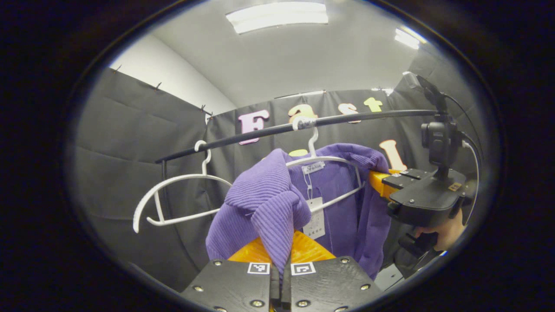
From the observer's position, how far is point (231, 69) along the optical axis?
1.75 metres

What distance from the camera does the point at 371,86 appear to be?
6.451ft

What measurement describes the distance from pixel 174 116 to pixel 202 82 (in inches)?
51.84

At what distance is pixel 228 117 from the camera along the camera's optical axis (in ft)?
4.01

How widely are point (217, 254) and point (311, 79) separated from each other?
106.79 inches

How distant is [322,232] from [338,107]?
3.636 ft

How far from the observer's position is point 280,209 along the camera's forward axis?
110mm

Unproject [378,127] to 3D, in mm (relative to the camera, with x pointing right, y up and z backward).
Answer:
(770, 259, -826)

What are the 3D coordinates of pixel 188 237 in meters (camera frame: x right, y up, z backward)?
(-0.659, -0.681, -0.711)

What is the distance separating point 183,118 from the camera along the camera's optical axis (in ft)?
3.21

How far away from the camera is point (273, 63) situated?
171.7 centimetres

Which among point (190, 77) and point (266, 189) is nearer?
point (266, 189)

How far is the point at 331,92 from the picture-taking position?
1085 mm

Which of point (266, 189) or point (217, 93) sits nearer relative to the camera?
point (266, 189)

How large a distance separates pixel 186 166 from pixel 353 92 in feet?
5.32

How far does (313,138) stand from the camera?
0.884 feet

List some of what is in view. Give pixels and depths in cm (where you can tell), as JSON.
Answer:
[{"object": "black rail", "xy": [347, 119], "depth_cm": 25.6}, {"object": "purple ribbed jacket", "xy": [264, 203], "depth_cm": 11.1}, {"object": "white hanger", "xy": [316, 157]}]

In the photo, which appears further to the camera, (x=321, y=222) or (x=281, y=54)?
(x=281, y=54)
